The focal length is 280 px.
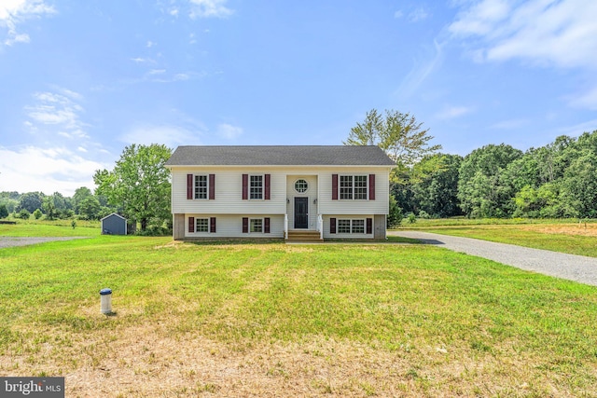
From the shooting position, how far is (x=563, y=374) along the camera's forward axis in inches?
127

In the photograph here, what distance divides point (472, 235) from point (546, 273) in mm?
14052

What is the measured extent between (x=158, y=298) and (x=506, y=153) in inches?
2957

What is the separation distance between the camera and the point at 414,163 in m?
31.3

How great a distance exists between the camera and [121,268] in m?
8.82

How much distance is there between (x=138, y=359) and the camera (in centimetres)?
352

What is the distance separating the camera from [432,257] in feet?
36.0

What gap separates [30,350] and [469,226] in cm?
3892

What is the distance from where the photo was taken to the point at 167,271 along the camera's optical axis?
8555 mm

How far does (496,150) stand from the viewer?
61.1 m

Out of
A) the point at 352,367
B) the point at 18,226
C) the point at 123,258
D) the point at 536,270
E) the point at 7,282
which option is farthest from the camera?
the point at 18,226

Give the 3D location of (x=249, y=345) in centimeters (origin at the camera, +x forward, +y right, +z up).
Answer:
(387, -68, -204)

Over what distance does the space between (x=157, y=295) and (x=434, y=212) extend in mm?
60896

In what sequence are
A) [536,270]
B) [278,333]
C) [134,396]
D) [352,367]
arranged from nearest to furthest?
[134,396]
[352,367]
[278,333]
[536,270]

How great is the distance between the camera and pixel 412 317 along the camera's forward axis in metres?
4.88

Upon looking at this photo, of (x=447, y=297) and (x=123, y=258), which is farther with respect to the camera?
(x=123, y=258)

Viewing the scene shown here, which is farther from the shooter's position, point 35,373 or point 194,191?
point 194,191

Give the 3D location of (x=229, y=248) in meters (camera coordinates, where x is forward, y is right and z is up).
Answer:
(13.74, -3.44, -2.44)

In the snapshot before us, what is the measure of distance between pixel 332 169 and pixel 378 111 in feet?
60.3

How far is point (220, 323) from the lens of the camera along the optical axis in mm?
4598

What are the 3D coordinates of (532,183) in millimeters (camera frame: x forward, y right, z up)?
(52219, 43896, 2979)

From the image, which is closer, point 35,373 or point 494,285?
point 35,373

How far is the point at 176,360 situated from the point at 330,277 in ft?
16.0
